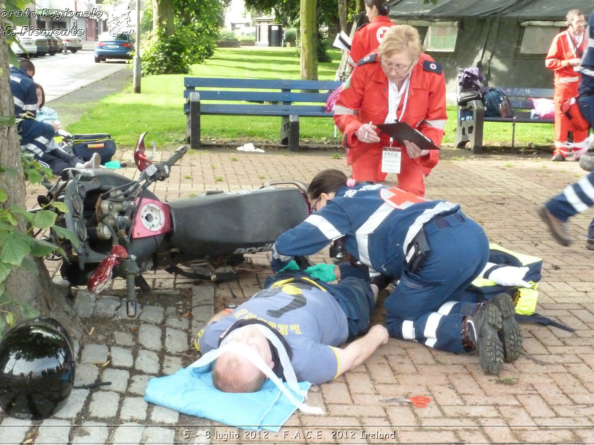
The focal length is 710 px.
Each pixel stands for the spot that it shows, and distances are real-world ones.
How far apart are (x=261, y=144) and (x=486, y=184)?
415cm

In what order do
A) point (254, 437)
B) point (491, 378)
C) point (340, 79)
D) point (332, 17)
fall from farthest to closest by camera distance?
point (332, 17)
point (340, 79)
point (491, 378)
point (254, 437)

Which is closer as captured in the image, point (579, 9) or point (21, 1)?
point (21, 1)

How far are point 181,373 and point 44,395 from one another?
73cm

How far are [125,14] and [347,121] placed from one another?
1958cm

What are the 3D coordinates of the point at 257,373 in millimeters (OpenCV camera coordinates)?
(-189, 720, 3391)

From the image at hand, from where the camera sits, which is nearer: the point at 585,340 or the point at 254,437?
the point at 254,437

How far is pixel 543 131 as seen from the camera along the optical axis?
47.1 ft

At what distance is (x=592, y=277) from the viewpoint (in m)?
5.59

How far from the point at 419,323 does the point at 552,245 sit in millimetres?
2868

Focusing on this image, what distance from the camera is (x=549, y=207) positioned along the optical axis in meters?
4.78

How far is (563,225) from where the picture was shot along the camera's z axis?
474 centimetres

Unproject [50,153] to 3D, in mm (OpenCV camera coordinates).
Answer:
(-2862, -804, 8213)

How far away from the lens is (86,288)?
4.58m

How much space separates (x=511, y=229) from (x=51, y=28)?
5.80 meters

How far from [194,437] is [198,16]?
4039 centimetres

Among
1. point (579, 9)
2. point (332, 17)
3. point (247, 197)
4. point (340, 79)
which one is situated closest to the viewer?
point (247, 197)

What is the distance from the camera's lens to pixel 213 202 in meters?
4.58

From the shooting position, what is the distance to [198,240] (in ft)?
14.7

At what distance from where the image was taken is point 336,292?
4288mm

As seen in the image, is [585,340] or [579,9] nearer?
[585,340]

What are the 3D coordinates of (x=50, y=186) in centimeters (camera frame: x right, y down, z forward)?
(-162, -24, 464)

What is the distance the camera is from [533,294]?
4.60 m
